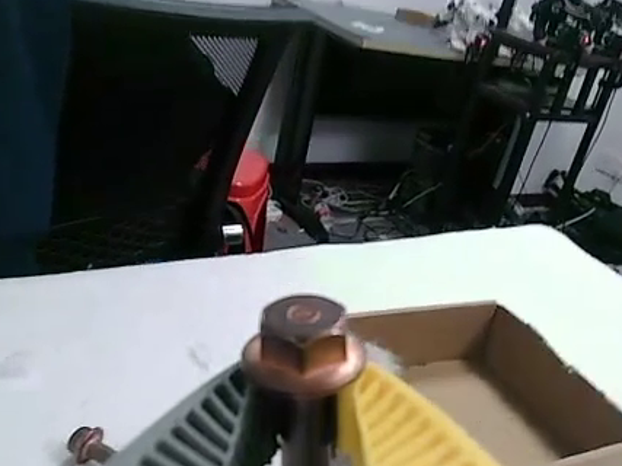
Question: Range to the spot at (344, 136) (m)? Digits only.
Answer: 2.6

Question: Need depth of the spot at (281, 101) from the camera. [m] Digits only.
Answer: 2.3

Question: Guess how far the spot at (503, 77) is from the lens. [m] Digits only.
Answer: 2.3

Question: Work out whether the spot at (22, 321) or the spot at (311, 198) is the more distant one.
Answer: spot at (311, 198)

